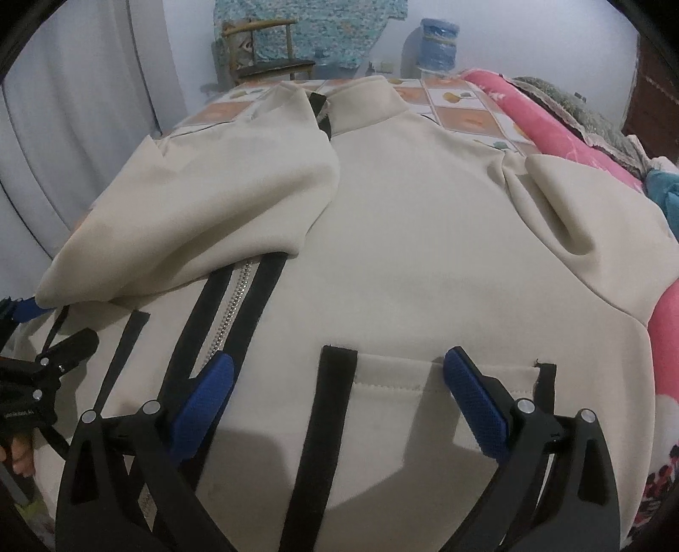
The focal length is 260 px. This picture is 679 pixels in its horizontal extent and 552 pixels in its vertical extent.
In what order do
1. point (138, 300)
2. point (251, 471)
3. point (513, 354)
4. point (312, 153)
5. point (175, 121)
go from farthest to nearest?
1. point (175, 121)
2. point (312, 153)
3. point (138, 300)
4. point (513, 354)
5. point (251, 471)

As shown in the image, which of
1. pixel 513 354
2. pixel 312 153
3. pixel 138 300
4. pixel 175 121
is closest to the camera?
pixel 513 354

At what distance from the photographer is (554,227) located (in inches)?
5.91

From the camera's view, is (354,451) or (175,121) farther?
(175,121)

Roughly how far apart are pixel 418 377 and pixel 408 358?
0.034ft

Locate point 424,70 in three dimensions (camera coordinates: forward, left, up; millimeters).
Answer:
(1200, -559, 1344)

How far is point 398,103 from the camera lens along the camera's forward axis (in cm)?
22.8

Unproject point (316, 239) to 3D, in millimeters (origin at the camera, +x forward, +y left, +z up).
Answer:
(154, 12, 25)

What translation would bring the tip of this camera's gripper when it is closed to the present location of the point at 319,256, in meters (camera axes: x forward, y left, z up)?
(0.017, 0.011, 0.050)

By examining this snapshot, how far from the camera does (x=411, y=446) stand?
0.091m

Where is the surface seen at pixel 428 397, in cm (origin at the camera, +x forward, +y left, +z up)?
(10.3, -4.1, -5.2)

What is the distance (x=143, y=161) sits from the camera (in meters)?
0.213

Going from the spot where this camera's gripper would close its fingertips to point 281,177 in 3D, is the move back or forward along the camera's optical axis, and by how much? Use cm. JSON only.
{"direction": "forward", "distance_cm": 2.2}

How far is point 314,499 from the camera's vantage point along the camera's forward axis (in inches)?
3.09

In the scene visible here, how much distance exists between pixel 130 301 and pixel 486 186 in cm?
28.8

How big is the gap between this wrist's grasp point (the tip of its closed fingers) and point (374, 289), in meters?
0.037

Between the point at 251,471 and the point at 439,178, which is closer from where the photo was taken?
the point at 251,471

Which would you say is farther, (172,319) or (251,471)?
(172,319)

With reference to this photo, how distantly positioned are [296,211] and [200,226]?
0.193 feet

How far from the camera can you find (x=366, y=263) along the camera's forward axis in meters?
0.143

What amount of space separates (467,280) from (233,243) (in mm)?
135

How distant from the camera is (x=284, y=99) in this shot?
0.229 m

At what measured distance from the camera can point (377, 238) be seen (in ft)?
0.498

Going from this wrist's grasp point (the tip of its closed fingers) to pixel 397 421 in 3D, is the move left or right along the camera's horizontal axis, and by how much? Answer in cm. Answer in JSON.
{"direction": "right", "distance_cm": 2.5}

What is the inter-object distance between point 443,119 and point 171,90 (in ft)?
5.623

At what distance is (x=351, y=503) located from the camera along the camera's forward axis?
7.7cm

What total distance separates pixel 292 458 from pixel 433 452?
60 millimetres
